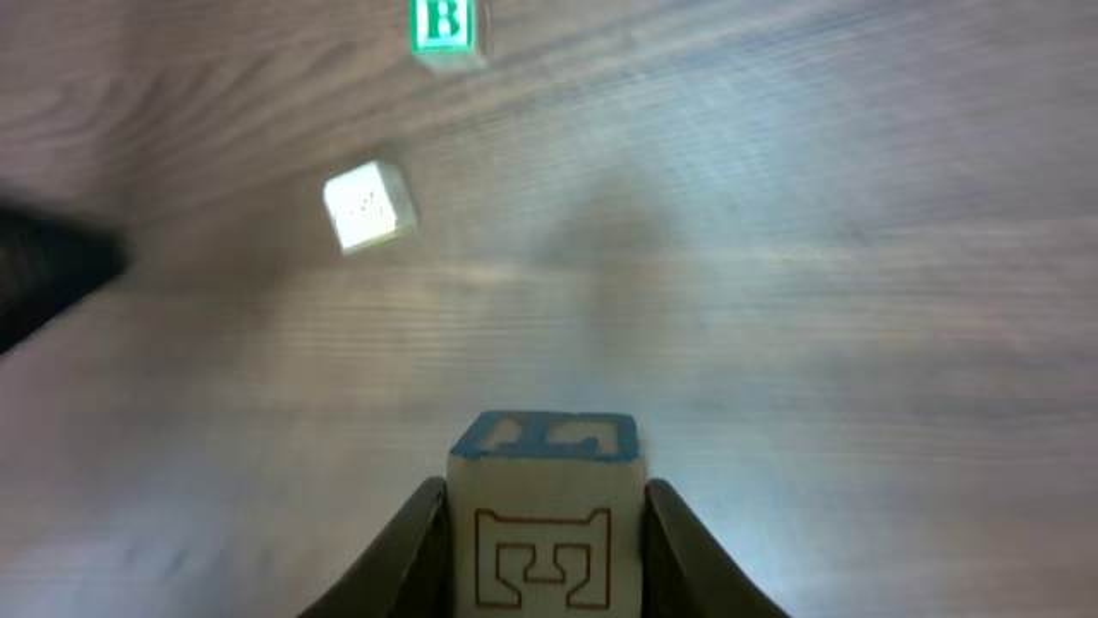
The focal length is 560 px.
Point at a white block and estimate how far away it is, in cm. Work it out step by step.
Position in the image: (542, 466)
Endpoints: (452, 515), (640, 515)
Size in the image = 640 - 452 = 188 px
Physical size ~ 2.8 cm
Depth = focal length * physical size / size in the image = 560 * 2.8 / 188 = 8.3 cm
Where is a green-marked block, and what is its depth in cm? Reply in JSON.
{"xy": [448, 31], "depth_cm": 24.5}
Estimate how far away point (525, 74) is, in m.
0.271
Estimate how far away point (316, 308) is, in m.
0.309
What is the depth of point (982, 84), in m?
0.237
